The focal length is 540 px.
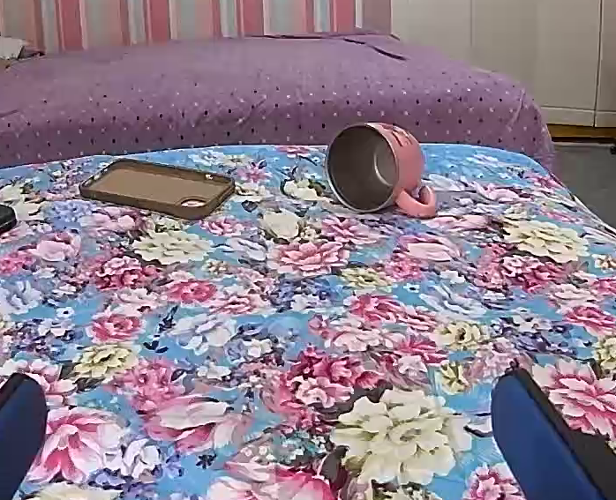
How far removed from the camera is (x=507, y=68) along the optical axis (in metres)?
2.504

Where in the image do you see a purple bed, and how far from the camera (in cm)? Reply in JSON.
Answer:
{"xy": [176, 98], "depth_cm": 111.6}

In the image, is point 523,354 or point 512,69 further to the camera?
point 512,69

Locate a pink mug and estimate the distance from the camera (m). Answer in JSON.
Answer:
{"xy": [375, 179], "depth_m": 0.511}

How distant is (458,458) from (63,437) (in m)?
0.181

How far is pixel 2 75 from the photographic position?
5.682 feet

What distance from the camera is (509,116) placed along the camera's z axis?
1.159m

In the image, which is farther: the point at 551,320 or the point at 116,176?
the point at 116,176

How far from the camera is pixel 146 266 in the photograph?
390 mm

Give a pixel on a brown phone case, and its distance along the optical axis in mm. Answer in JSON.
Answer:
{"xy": [158, 186], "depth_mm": 517}

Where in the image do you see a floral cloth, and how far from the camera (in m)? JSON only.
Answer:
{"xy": [229, 370], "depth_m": 0.286}

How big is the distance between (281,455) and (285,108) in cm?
96.4

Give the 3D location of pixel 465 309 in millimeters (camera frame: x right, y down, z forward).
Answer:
(102, 39, 341)

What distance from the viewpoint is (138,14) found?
9.015ft

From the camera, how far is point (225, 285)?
0.364 meters

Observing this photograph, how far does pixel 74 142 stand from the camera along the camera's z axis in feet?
3.519

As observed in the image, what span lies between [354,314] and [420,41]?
236.1 cm

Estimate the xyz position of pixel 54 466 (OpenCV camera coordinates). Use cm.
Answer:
(-11.4, 10.1, 21.6)

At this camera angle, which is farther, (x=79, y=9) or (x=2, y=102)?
(x=79, y=9)

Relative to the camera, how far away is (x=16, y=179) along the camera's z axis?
1.753 feet

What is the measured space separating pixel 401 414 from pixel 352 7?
3.007 meters
